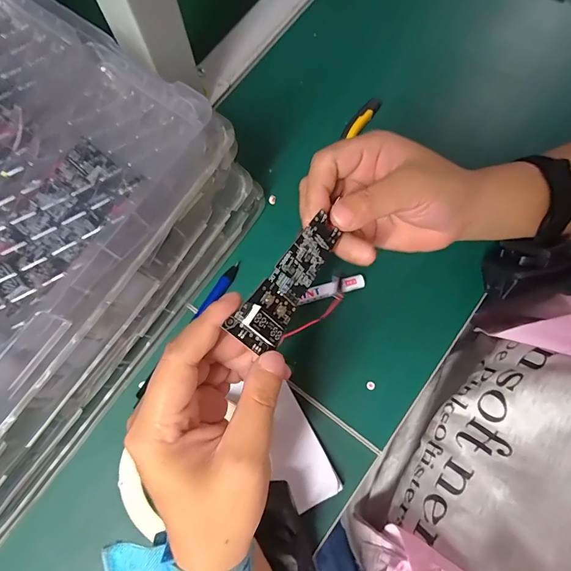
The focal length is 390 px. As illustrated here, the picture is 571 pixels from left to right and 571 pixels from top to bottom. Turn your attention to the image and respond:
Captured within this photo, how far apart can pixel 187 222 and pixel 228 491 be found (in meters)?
0.170

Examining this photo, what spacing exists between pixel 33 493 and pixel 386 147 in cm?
34.5

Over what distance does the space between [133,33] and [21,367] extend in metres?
0.223

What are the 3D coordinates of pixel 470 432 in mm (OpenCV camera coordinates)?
(125, 100, 263)

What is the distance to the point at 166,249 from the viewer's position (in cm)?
26.6

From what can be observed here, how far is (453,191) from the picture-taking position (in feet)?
0.715

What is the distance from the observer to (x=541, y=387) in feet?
0.766

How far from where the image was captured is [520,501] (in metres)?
0.211

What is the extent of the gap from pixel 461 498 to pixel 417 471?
4.2cm

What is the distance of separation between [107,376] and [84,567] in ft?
0.473

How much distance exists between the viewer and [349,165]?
22.3 cm

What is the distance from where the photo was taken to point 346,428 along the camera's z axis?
11.88 inches

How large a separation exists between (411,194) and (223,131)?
12.2 cm

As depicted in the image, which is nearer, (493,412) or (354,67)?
(493,412)

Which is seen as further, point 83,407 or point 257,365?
point 83,407

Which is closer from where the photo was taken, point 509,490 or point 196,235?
point 509,490

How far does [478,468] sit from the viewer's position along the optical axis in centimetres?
24.3

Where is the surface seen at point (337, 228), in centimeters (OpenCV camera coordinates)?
(2.9, -3.1, 21.5)

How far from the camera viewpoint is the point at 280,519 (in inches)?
9.77

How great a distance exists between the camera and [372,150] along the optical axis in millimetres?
225

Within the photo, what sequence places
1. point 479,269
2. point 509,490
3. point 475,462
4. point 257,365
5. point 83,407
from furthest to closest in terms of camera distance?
point 479,269 > point 83,407 > point 475,462 > point 509,490 > point 257,365

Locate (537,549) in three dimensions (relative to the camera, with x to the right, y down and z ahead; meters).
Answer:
(0.125, 0.132, 0.193)

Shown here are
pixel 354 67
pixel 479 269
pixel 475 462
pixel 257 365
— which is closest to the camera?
pixel 257 365
